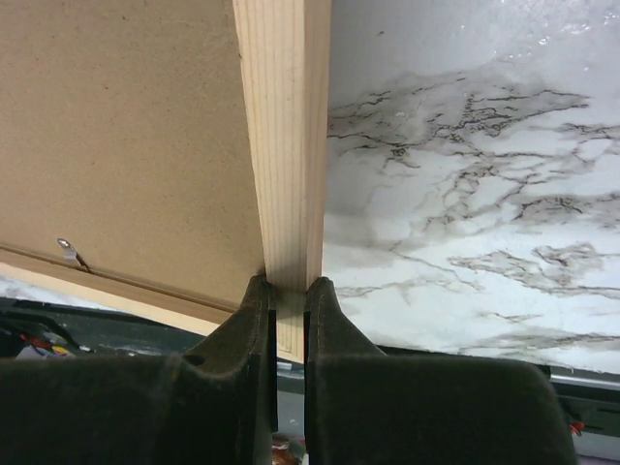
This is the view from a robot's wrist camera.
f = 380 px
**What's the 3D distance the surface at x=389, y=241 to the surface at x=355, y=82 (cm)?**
9.2 cm

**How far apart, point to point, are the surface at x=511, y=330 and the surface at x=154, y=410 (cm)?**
26.3 cm

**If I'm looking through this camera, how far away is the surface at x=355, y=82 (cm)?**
14.3 cm

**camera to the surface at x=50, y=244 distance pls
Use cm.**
18.7 cm

